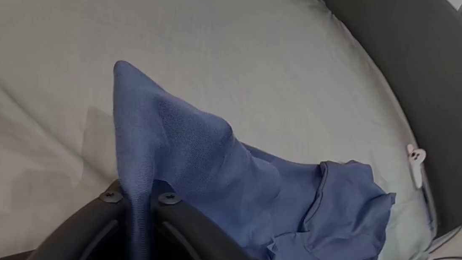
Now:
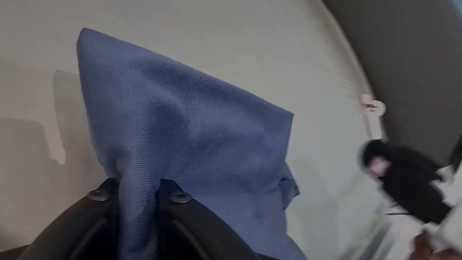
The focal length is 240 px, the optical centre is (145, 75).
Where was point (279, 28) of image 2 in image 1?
[335, 86]
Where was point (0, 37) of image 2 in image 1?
[154, 76]
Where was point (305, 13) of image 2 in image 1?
[356, 73]
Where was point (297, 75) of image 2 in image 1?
[349, 124]
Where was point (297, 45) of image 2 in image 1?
[349, 101]
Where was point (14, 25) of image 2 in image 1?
[163, 69]
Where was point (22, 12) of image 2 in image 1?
[166, 61]
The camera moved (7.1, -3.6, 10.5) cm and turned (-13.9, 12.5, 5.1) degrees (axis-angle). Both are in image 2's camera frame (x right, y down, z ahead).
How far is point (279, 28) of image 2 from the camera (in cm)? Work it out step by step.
Match in image 1: (335, 86)
Lens distortion: too large to triangulate
Depth ~ 45.6 cm
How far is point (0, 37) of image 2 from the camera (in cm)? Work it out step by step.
Match in image 1: (154, 76)
Lens distortion: too large to triangulate
Depth ~ 18.5 cm
